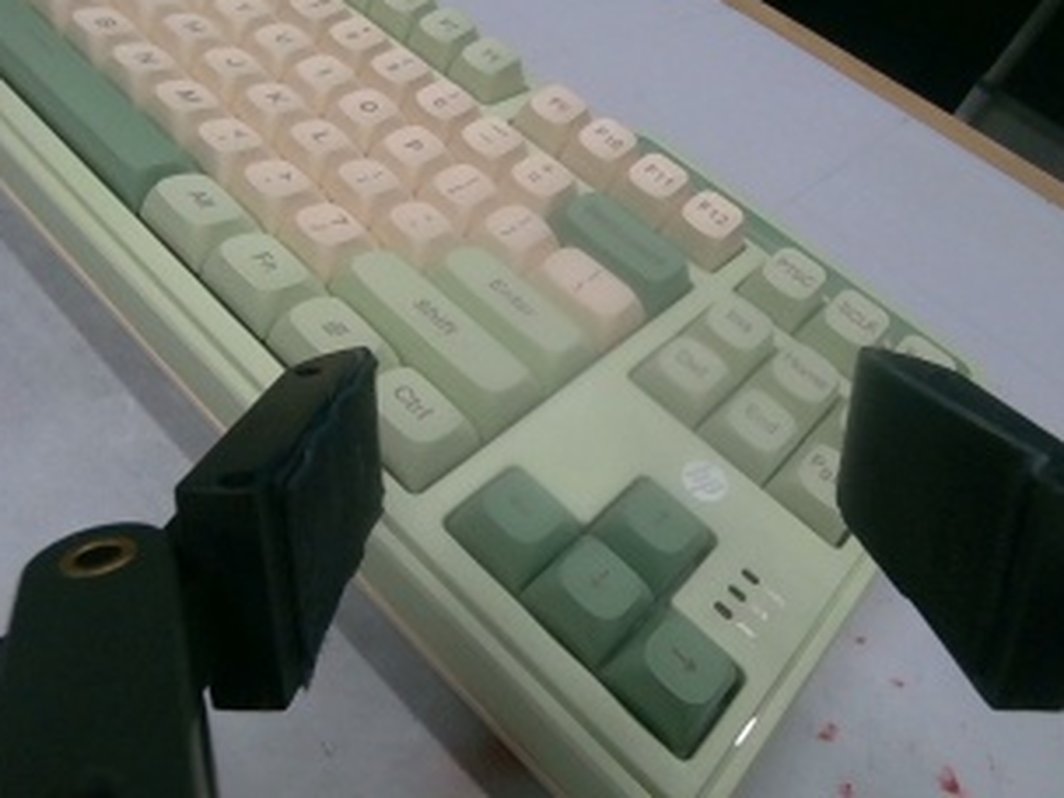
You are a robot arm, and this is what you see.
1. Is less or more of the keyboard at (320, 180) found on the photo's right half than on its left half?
less
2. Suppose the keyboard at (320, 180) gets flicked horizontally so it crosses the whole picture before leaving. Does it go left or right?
right
